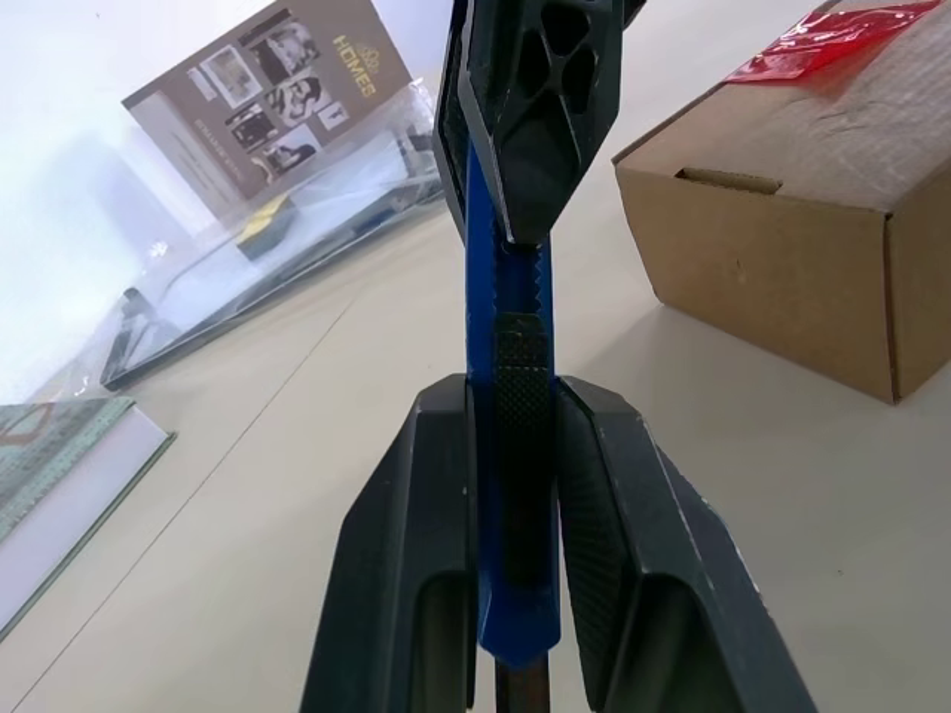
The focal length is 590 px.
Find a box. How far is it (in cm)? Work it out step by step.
Location: (278, 88)
Opposite edges: (174, 165), (383, 28)
Span in pixels = sqrt((383 - 174)^2 + (165 - 28)^2) = 250 px
Actual span ≈ 26.4 cm
Depth = focal length * actual span / span in pixels = 590 * 26.4 / 250 = 62.3 cm
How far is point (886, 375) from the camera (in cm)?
13.8
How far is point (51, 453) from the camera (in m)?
0.33
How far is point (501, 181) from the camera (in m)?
0.09
